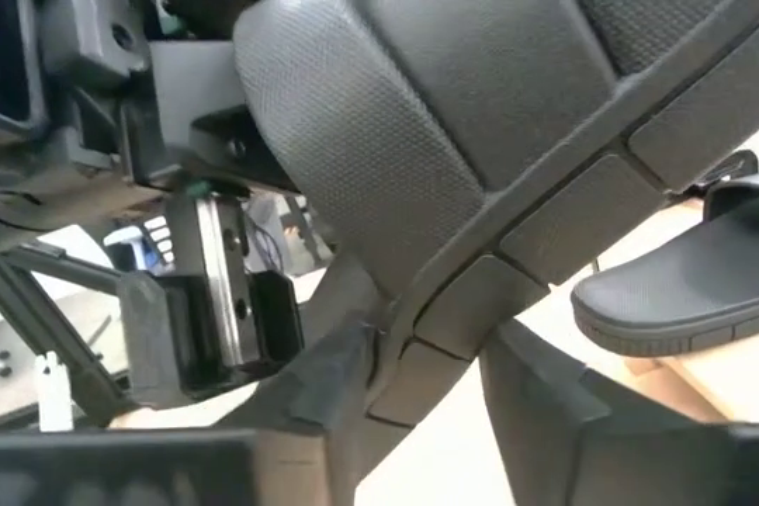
I need to center on the black slide at <742, 279>. Shift left or right? Answer in a sentence.
Compared with the jaws, the black slide at <742, 279> is off to the right.

Along the gripper's pointing direction, how far is the fingertip plane from the black slide at <742, 279>? Answer in a sentence.
Along the tool axis, the black slide at <742, 279> sits beyond the tool tip by 16.4 centimetres.

